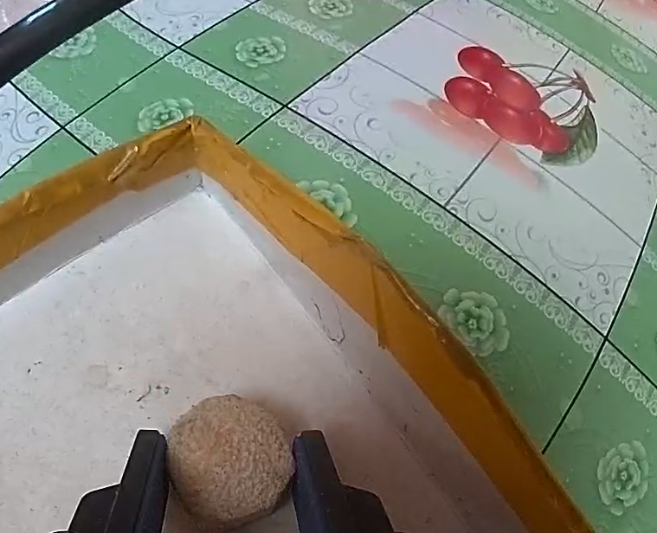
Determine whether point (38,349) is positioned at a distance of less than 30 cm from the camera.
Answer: Yes
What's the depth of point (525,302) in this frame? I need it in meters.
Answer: 0.156
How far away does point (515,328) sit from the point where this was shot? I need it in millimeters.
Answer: 151
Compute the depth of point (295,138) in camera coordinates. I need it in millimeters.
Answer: 179
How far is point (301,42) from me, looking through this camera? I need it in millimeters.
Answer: 208
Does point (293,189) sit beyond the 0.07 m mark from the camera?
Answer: Yes
